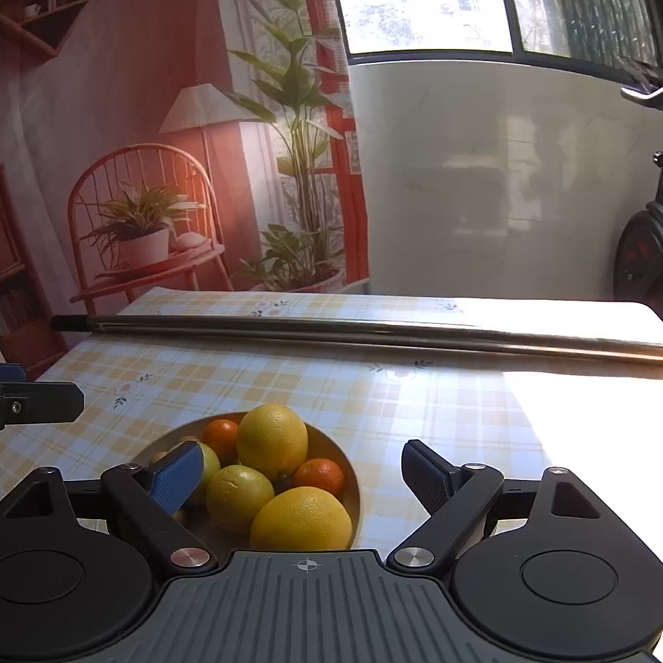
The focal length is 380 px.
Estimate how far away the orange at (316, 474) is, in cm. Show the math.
Physical span ≈ 3.5 cm
Opposite edges: (297, 469), (345, 482)
Apparent span = √((345 − 297)² + (482 − 469)²) = 50 px
Distance = focal length × physical span / apparent span = 380 × 3.5 / 50 = 26.6 cm
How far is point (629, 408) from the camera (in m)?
0.27
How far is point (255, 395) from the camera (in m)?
0.39
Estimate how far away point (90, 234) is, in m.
0.85
